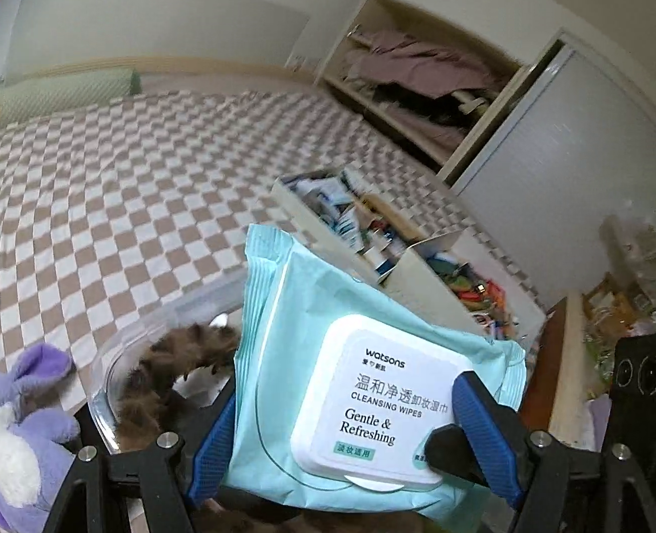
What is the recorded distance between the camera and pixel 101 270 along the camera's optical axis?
379 millimetres

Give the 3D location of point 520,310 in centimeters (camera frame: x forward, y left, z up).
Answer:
(64.2, -47.1, -9.9)

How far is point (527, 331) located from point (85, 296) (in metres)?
0.886

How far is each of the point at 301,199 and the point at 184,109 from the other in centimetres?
51.7

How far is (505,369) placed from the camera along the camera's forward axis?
0.131 m

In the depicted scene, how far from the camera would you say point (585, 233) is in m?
0.780

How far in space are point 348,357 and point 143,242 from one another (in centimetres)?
47.0

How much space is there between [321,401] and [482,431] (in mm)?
56

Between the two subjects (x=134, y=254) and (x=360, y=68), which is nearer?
(x=134, y=254)

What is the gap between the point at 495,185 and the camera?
0.987 metres

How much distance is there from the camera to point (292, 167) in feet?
2.570

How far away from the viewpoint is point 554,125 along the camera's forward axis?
0.764 meters

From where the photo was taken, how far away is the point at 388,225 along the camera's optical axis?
2.366 feet

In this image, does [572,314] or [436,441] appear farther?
[572,314]

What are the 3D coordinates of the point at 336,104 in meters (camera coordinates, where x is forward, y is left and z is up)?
(1.234, -0.026, 0.720)

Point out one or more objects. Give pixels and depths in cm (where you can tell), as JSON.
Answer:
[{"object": "white hinged lid", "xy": [354, 393], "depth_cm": 10.3}, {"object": "brown furry claw-shaped clip", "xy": [169, 368]}, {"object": "brown-and-white checked bedcover", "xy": [78, 193]}, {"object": "purple-and-white plush toy", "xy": [8, 433]}, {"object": "clear plastic tub", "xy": [119, 353]}]

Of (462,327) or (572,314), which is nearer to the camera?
(462,327)

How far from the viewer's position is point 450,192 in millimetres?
1075
